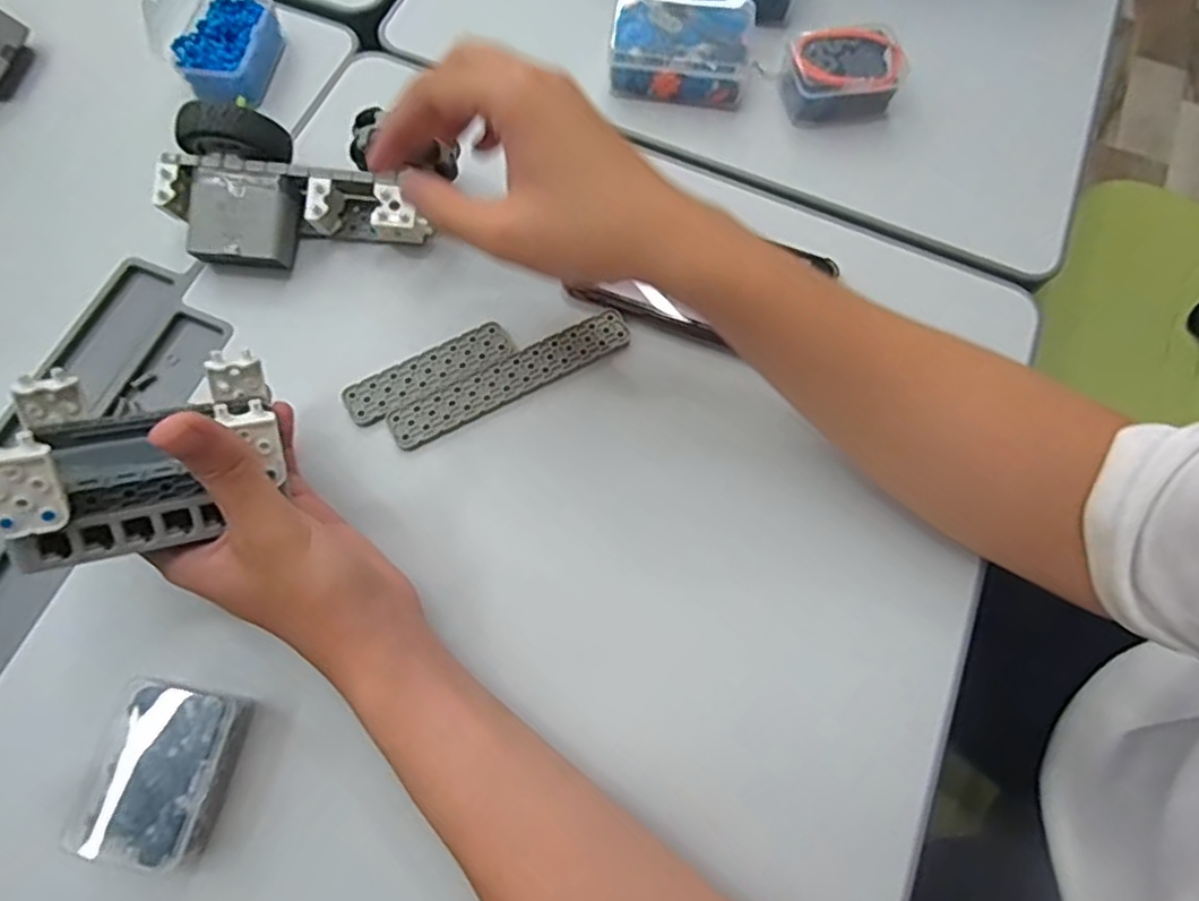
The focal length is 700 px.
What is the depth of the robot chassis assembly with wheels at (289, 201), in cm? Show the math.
Opposite edges: (176, 114), (428, 240)
Physical span ~ 16.5 cm
Span in the image = sqrt((428 - 176)**2 + (240 - 114)**2) = 282 px
Distance from the camera = focal length * physical span / span in the image = 700 * 16.5 / 282 = 41.0 cm
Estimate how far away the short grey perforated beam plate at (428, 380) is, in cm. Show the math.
Opposite edges: (347, 411), (507, 332)
Physical span ~ 10.4 cm
Span in the image = sqrt((507 - 347)**2 + (411 - 332)**2) = 178 px
Distance from the camera = focal length * physical span / span in the image = 700 * 10.4 / 178 = 40.9 cm
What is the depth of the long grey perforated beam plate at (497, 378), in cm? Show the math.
Opposite edges: (393, 436), (626, 323)
Physical span ~ 15.2 cm
Span in the image = sqrt((626 - 393)**2 + (436 - 323)**2) = 259 px
Distance from the camera = focal length * physical span / span in the image = 700 * 15.2 / 259 = 41.1 cm
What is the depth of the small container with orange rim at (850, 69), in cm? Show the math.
Opposite edges: (780, 74), (904, 74)
Physical span ~ 8.6 cm
Span in the image = 904 - 780 = 124 px
Distance from the camera = focal length * physical span / span in the image = 700 * 8.6 / 124 = 48.5 cm
